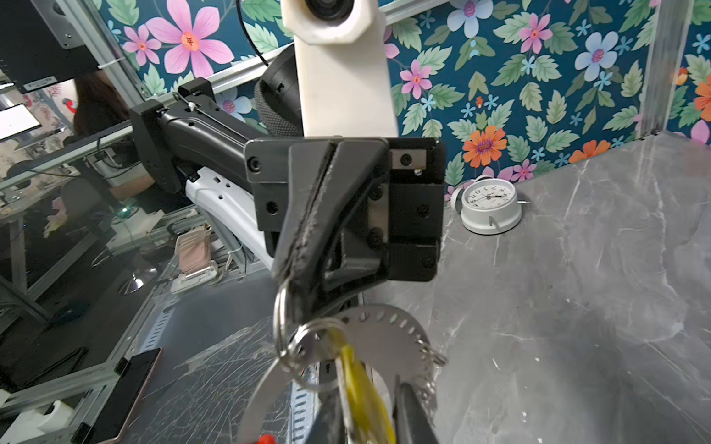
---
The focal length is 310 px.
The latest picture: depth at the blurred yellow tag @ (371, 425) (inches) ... 3.0
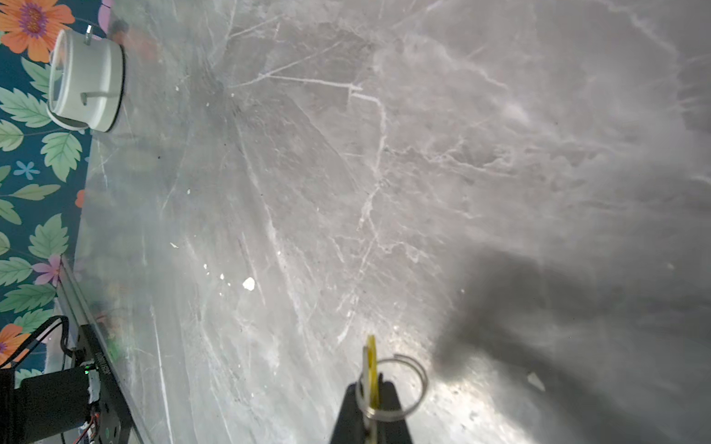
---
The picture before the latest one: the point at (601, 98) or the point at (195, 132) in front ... point at (195, 132)
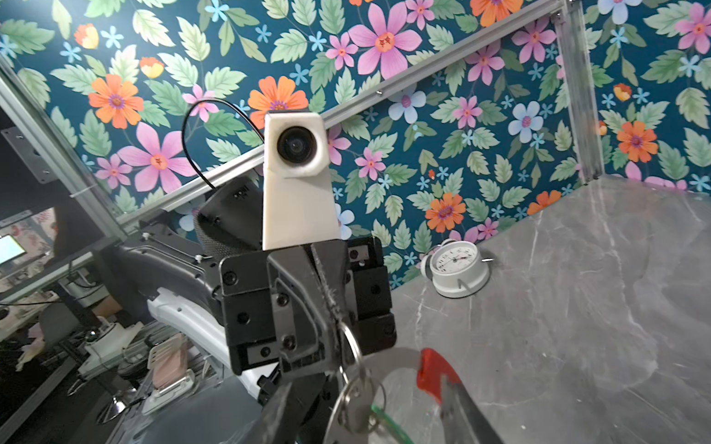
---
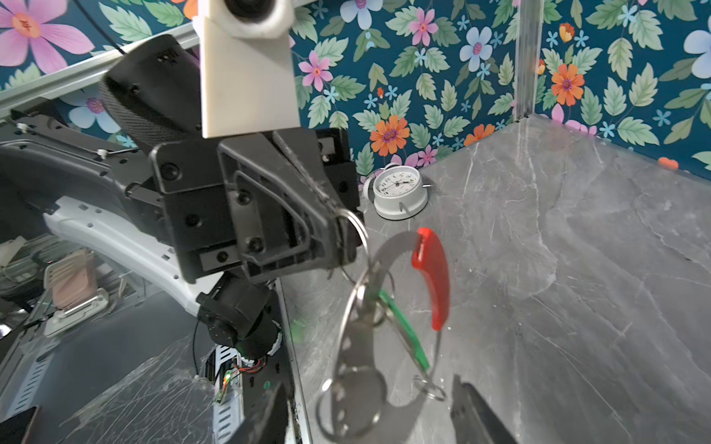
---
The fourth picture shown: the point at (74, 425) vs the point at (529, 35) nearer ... point at (74, 425)
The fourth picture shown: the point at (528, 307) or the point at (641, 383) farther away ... point at (528, 307)
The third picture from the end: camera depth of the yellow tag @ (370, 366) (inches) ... 3.8
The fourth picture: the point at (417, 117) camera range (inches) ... 29.8
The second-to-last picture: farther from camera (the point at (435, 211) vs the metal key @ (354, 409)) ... point at (435, 211)
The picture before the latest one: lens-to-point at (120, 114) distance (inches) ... 23.8
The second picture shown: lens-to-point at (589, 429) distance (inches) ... 3.8
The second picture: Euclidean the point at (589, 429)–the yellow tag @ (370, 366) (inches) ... 2.8
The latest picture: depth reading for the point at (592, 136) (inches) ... 25.6
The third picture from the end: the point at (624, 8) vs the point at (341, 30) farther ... point at (341, 30)
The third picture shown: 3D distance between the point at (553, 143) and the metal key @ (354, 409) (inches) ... 33.2
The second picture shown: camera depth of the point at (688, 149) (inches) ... 3.3
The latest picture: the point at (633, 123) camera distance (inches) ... 23.0
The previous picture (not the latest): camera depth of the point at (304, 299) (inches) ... 5.4
